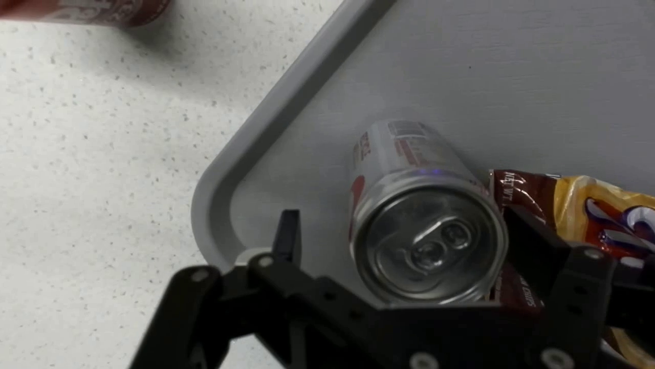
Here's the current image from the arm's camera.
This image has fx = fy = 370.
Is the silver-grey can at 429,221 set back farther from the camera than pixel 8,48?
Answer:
No.
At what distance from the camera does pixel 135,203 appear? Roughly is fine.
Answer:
Around 10 inches.
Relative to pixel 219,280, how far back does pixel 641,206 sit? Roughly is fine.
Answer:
Pixel 641,206 is 3 inches farther back.
